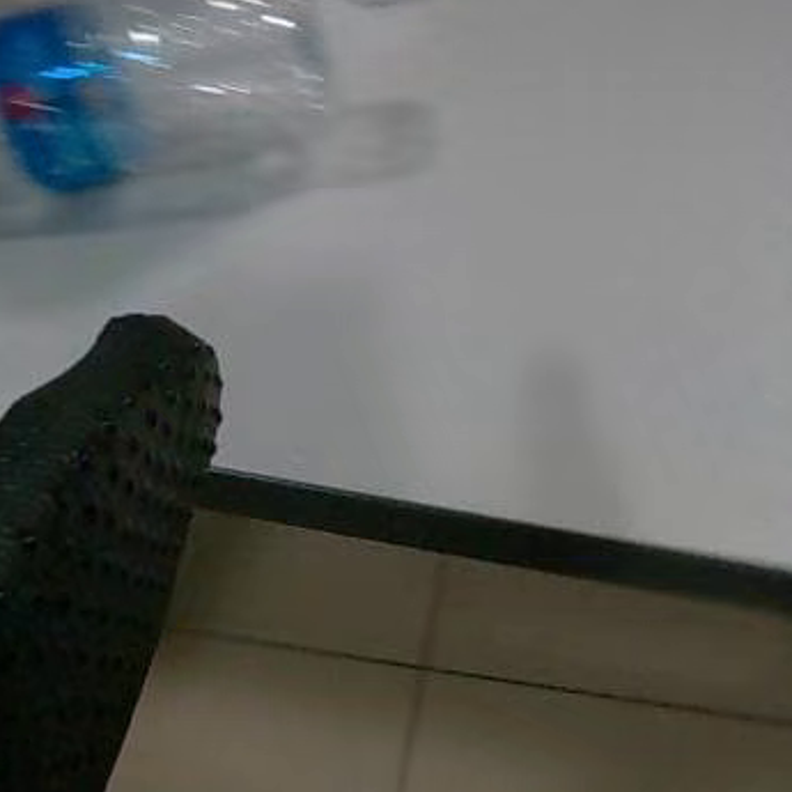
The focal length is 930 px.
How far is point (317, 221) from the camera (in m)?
0.259
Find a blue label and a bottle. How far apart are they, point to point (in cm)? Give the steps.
Blue label: at (60, 92), depth ≈ 24.6 cm
Bottle: at (157, 97), depth ≈ 26.3 cm
Gap across the image ≈ 2.0 cm
Depth gap = 26.3 − 24.6 = 1.7 cm
Distance = √(gap across the image² + depth gap²) = √(2.0² + 1.7²) = 2.6 cm
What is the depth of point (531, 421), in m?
0.209
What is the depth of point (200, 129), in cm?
27.7
